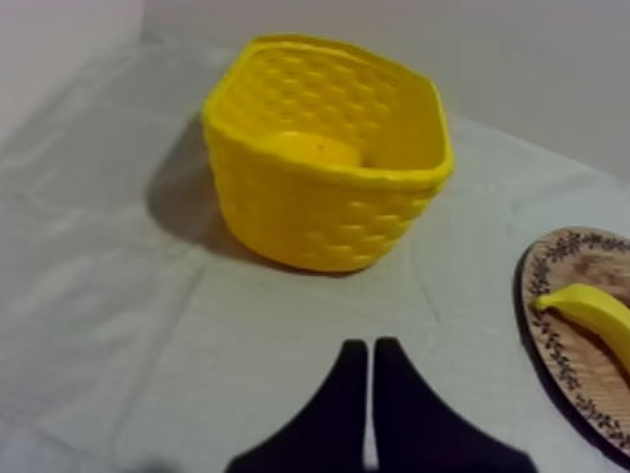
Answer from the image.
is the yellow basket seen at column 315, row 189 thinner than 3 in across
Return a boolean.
False

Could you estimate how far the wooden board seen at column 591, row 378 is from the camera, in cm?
Approximately 36.5 cm

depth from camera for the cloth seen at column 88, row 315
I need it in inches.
Approximately 12.0 in

